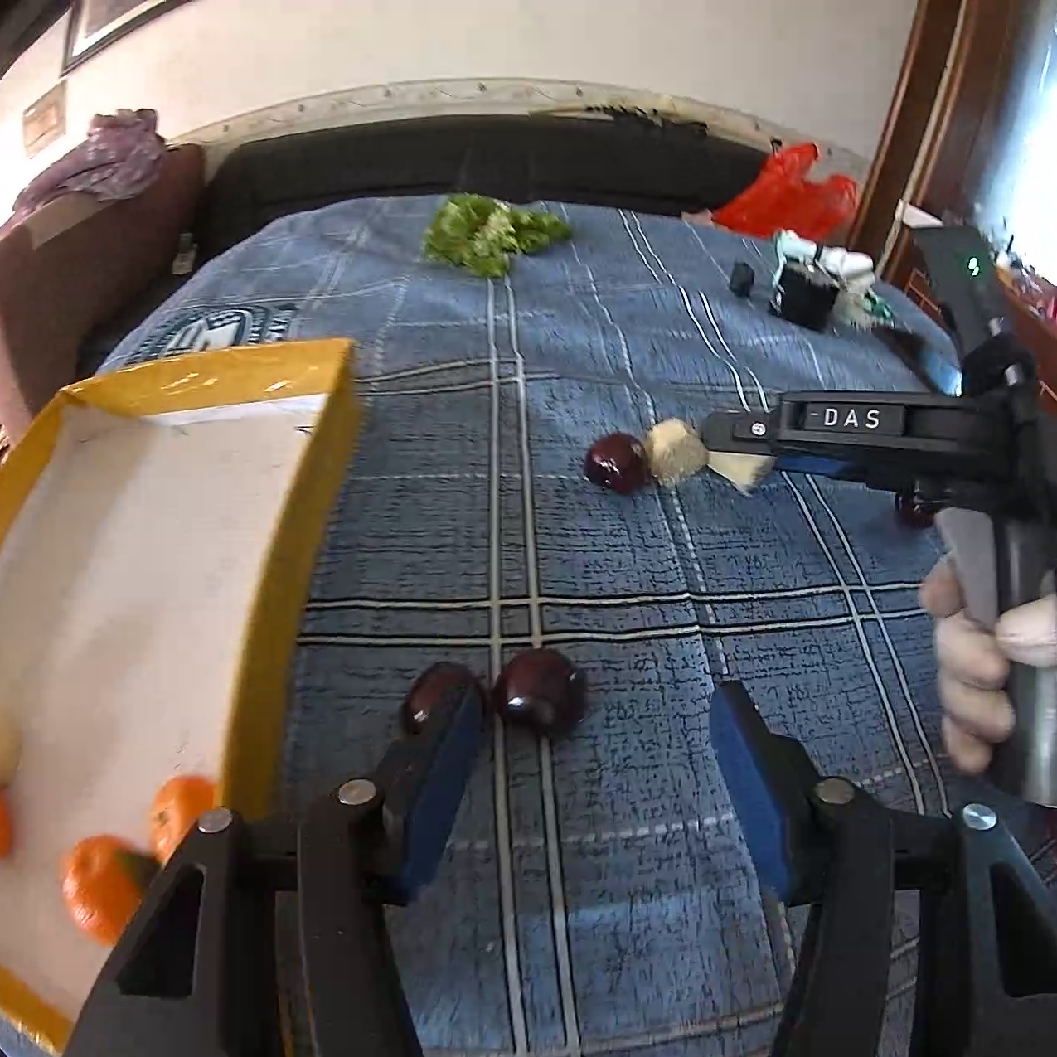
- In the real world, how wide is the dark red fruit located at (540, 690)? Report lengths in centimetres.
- Close to 2.8 cm.
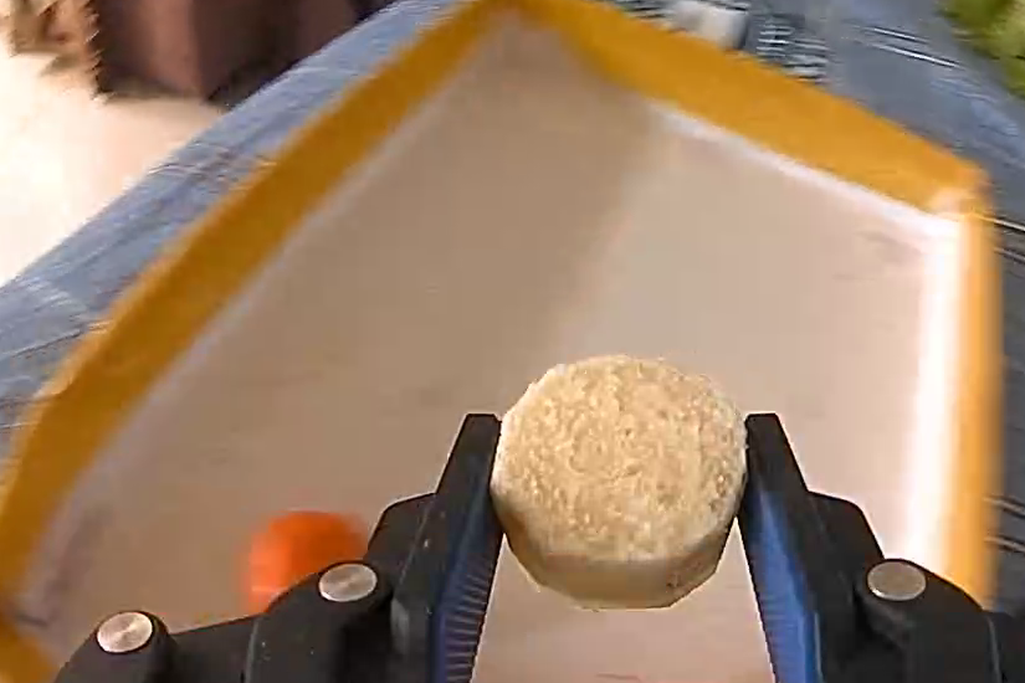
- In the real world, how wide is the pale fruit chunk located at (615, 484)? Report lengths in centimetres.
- Close to 3.3 cm.
